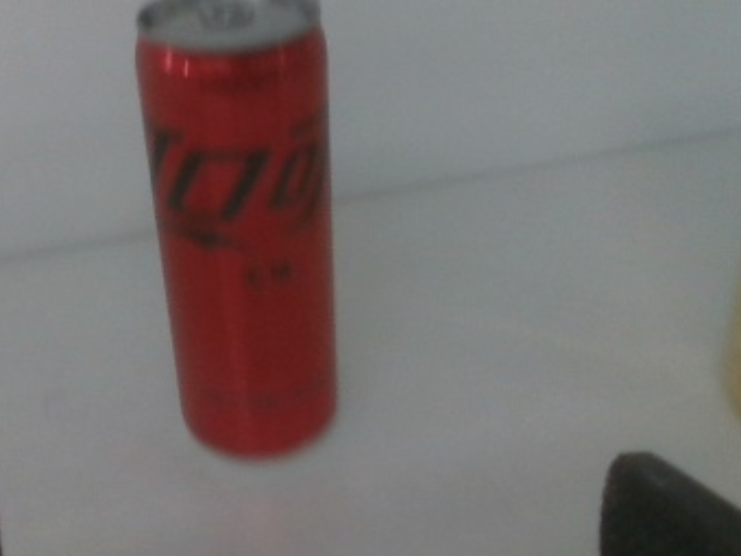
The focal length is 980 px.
I need the distance from the fingertips to the upright red soda can at (238, 219). about 16.8 centimetres
